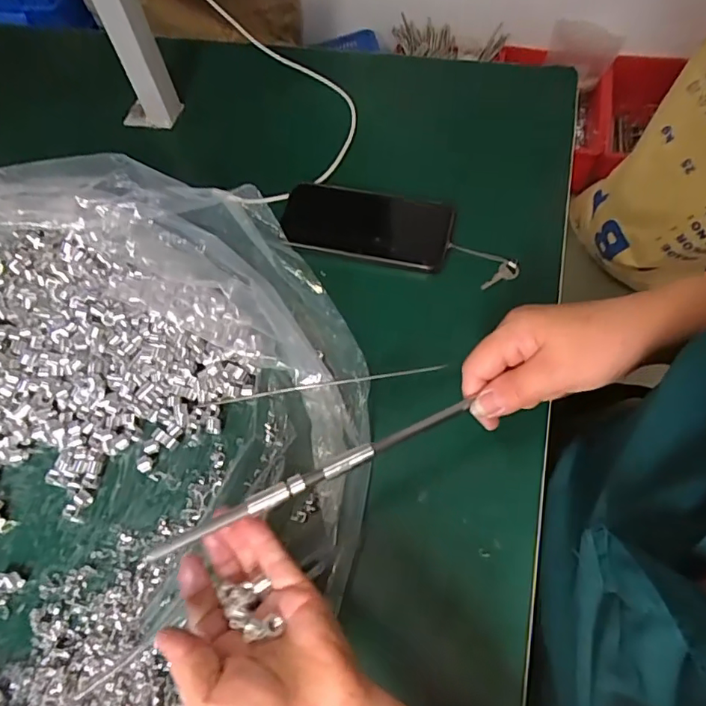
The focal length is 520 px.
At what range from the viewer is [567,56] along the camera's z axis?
1.370m

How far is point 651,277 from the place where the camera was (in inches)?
44.05

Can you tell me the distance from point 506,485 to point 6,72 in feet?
2.622

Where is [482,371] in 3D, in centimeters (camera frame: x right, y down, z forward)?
(8.5, 1.2, 34.3)

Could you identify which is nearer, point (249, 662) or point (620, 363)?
point (249, 662)

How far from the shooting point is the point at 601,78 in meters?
1.432

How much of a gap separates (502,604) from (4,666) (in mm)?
338

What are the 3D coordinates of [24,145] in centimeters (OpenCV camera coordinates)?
(-47.0, -29.7, 74.6)

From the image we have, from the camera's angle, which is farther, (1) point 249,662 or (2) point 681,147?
(2) point 681,147

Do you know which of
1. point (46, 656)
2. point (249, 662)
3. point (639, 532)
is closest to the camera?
point (639, 532)

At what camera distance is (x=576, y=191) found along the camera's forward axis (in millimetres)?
1346

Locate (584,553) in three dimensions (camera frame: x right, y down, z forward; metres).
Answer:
(0.109, 0.095, 0.247)

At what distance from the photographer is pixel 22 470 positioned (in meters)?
0.419

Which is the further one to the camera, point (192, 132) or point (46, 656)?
point (192, 132)

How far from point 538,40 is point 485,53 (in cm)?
14.4

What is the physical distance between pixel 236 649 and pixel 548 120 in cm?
58.2

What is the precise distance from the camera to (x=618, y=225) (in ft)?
3.680

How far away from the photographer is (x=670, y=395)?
0.245 meters

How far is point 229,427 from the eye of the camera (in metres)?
0.419

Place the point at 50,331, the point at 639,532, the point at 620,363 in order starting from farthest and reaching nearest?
the point at 50,331
the point at 620,363
the point at 639,532

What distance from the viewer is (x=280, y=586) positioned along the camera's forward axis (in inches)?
12.15

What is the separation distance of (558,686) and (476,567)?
3.12 inches

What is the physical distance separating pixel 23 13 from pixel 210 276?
1221mm
